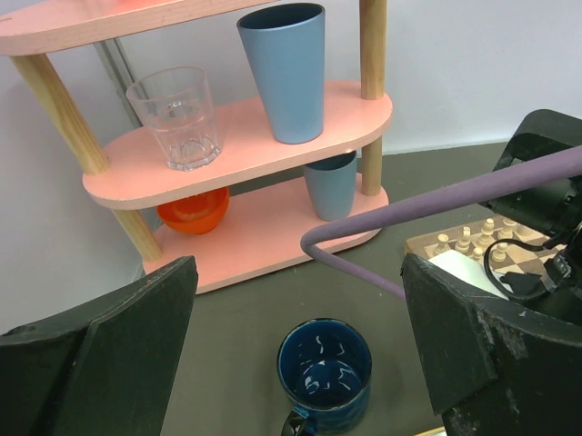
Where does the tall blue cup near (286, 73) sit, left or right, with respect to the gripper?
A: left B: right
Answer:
A: left
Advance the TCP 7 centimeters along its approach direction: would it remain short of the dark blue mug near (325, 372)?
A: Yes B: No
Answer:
B: No
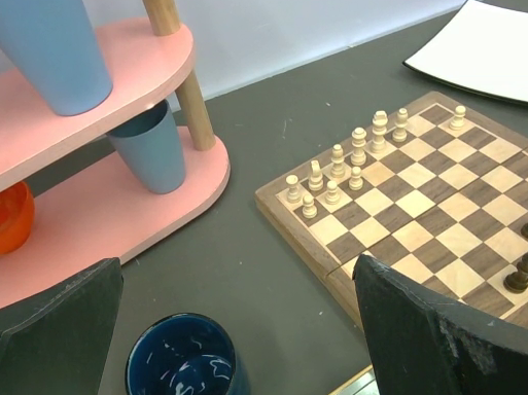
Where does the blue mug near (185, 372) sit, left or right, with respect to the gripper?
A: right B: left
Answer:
B: left
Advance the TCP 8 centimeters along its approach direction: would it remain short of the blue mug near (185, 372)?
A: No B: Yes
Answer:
A: No
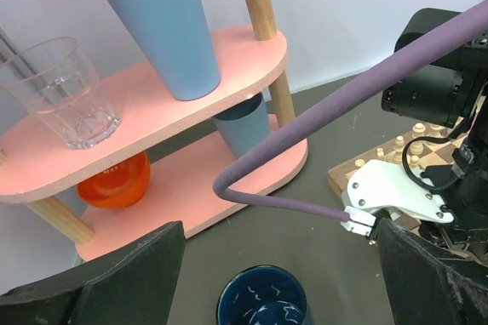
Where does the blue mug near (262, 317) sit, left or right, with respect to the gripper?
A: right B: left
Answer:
B: left
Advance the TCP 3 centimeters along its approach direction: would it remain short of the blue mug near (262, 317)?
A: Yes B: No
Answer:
A: Yes
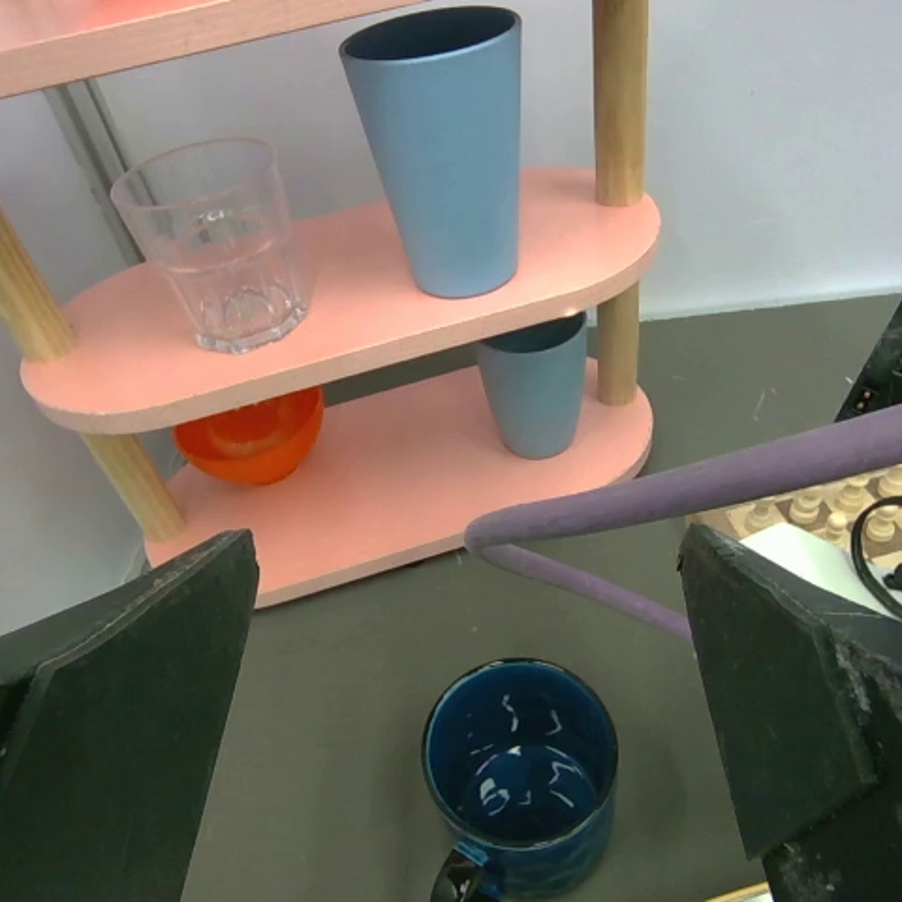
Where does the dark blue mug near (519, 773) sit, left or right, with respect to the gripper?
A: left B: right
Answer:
B: right
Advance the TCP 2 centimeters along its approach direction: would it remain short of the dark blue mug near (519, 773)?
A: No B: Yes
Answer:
B: Yes
